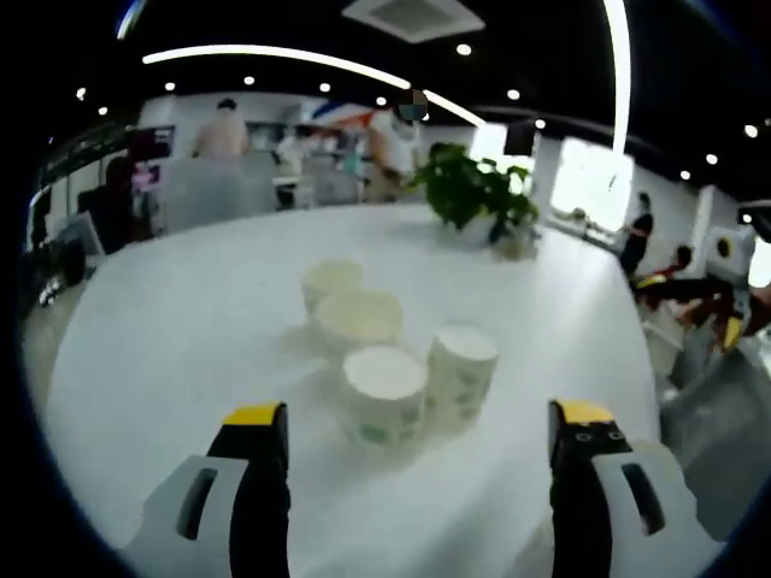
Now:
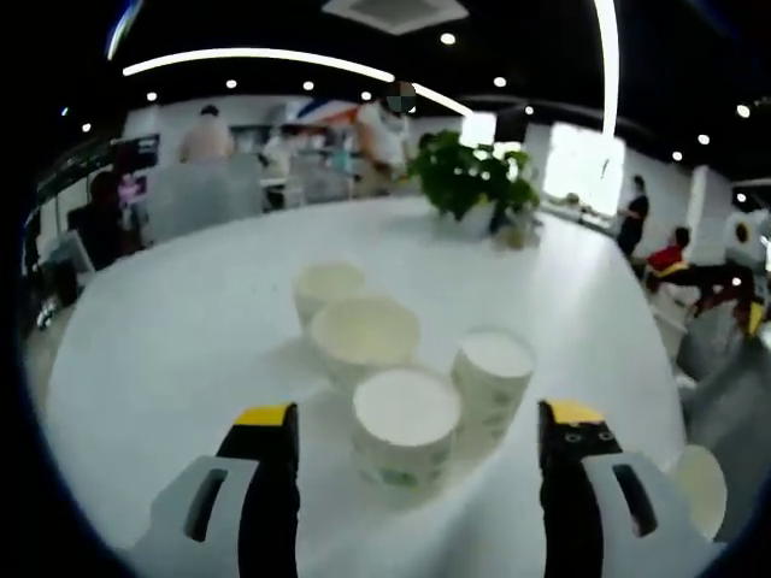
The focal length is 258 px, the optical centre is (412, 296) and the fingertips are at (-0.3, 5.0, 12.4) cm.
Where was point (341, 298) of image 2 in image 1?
[346, 289]
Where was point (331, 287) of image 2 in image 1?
[337, 279]
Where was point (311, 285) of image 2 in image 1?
[317, 279]
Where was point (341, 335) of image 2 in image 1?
[344, 318]
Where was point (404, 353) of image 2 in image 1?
[393, 336]
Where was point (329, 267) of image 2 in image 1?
[336, 264]
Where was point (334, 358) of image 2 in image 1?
[335, 336]
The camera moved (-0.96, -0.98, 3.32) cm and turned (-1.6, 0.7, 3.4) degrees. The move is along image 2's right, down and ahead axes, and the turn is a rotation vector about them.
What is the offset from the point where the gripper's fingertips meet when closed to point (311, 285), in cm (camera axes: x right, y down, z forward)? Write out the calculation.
Same point in image 1: (317, 279)
Lens distortion: small
Corrected for the turn = (317, 279) rotated by (1.6, -0.7, -3.4) degrees = (312, 277)
Disparity in y = 277 - 285 = -8 px, too small to triangulate
Depth by eye ≈ 21.7 cm
Right of the camera ≈ -9.0 cm
Down from the camera ≈ -0.9 cm
From the fingertips = (right, down, depth) - fingertips = (-9.0, -0.9, 21.7) - (-0.3, 5.0, 12.4) = (-8.7, -5.9, 9.3) cm
Would the fingertips close on that exact spot? no
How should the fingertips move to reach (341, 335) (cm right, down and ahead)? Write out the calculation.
Same point in image 1: (344, 318)
Lens distortion: small
Corrected for the turn = (344, 318) rotated by (1.6, -0.7, -3.4) degrees = (342, 315)
Disparity in y = 315 - 335 = -20 px
Pixels from centre = 315 - 296 = 19 px
Depth = (focal length · move down - pixels from centre · move ahead) / disparity = (258 · (-0.98) - 19 · 3.32) / (-20) = (-252.84 - 63.08) / (-20) = -315.92 / (-20) = 15.8 cm
Right of the camera ≈ -4.5 cm
Down from the camera ≈ 2.5 cm
From the fingertips = (right, down, depth) - fingertips = (-4.5, 2.5, 15.8) - (-0.3, 5.0, 12.4) = (-4.2, -2.5, 3.4) cm
Would the fingertips close on that exact spot? no
